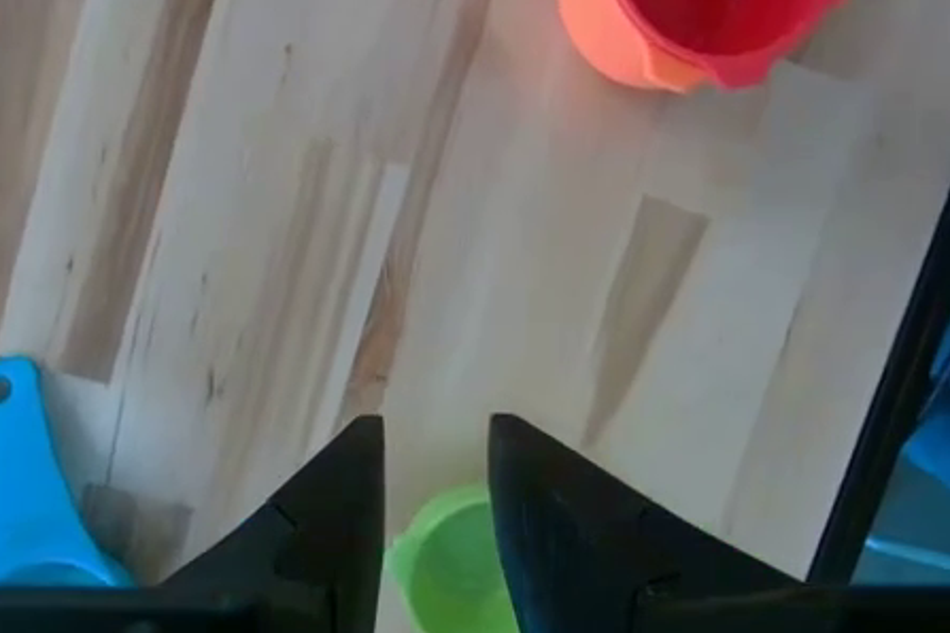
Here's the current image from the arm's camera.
**Question:** If a visual-servo error is the green cup seen at (445, 553)'s pixel position minus the light blue handle seen at (28, 546)'s, does the x part of that error point left or right?
**Answer:** right

**Question:** If the image were wrongly displayed as its mirror image, which way would one look from the light blue handle seen at (28, 546) to find the green cup seen at (445, 553), right or left?
**Answer:** left

